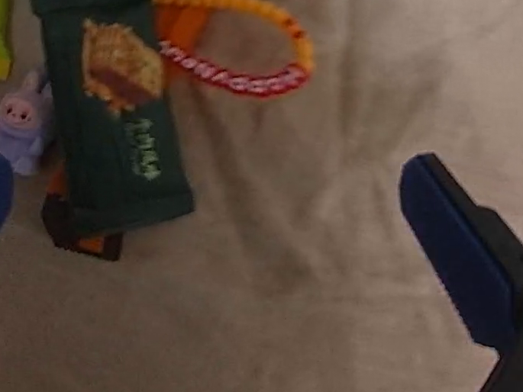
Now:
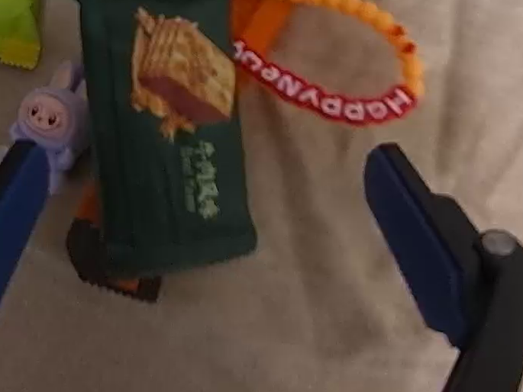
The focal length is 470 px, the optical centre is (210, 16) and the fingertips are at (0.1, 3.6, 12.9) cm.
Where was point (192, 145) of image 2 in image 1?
[133, 122]
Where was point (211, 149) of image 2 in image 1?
[148, 124]
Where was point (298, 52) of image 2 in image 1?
[218, 47]
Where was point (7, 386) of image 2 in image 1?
[1, 354]
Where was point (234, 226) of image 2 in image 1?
[174, 187]
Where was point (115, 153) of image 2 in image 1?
[76, 135]
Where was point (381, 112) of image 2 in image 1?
[277, 85]
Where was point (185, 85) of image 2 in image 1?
[124, 74]
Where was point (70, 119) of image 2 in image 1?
[38, 114]
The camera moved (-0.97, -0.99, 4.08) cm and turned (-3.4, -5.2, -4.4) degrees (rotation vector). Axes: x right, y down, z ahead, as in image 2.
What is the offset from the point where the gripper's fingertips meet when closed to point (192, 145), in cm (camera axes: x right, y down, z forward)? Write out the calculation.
Match in image 1: (133, 122)
Lens distortion: small
With the camera's turn undone = (133, 122) rotated by (3.4, 5.2, 4.4) degrees = (170, 88)
Parallax in y = 88 − 145 = -57 px
Pixels from centre = 88 − 16 = 72 px
Depth = (focal length × move down − pixels from centre × move ahead) ÷ parallax = (470 × (-0.99) − 72 × 4.08) ÷ (-57) = (-465.3 − 293.76) ÷ (-57) = -759.06 ÷ (-57) = 13.3 cm
Right of the camera = (x − centre x) × depth ÷ focal length = (192 − 210) × 13.3 ÷ 470 = -0.5 cm
Down from the camera = (y − centre y) × depth ÷ focal length = (145 − 16) × 13.3 ÷ 470 = 3.7 cm
Offset = (right, down, depth) − fingertips = (-0.5, 3.7, 13.3) − (0.1, 3.6, 12.9) = (-0.6, 0.1, 0.4) cm
Between the fingers? yes
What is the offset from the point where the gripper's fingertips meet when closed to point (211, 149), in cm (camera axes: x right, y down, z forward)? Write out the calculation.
Match in image 1: (148, 124)
Lens distortion: small
With the camera's turn undone = (148, 124) rotated by (3.4, 5.2, 4.4) degrees = (185, 91)
Parallax in y = 91 − 149 = -58 px
Pixels from centre = 91 − 16 = 75 px
Depth = (focal length × move down − pixels from centre × move ahead) ÷ parallax = (470 × (-0.99) − 75 × 4.08) ÷ (-58) = (-465.3 − 306) ÷ (-58) = -771.3 ÷ (-58) = 13.3 cm
Right of the camera = (x − centre x) × depth ÷ focal length = (211 − 210) × 13.3 ÷ 470 = 0.0 cm
Down from the camera = (y − centre y) × depth ÷ focal length = (149 − 16) × 13.3 ÷ 470 = 3.8 cm
Offset = (right, down, depth) − fingertips = (0.0, 3.8, 13.3) − (0.1, 3.6, 12.9) = (-0.1, 0.2, 0.4) cm
Between the fingers? yes
